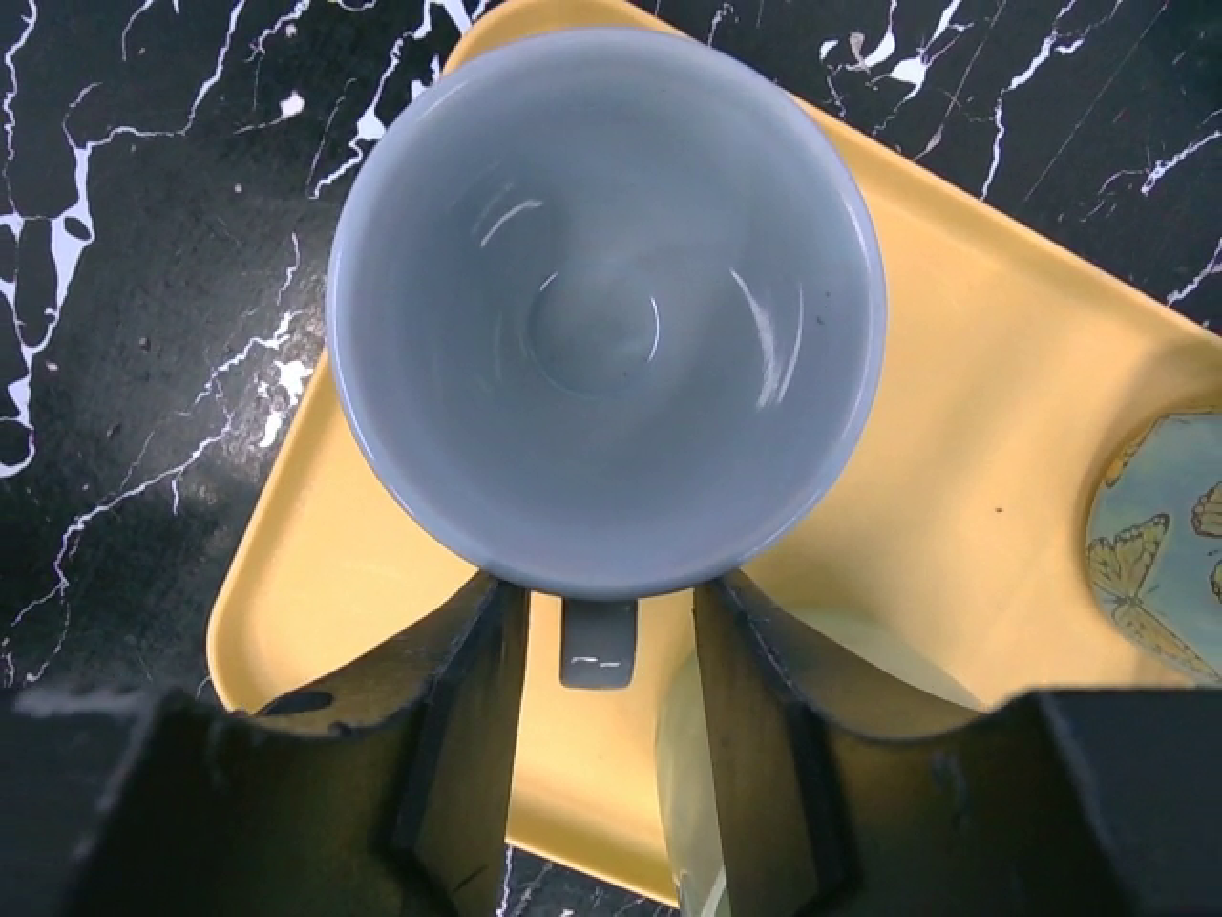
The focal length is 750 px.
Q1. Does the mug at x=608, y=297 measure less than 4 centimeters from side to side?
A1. No

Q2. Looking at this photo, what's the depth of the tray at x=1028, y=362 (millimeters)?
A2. 218 millimeters

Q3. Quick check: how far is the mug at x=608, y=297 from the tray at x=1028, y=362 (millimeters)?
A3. 145 millimeters

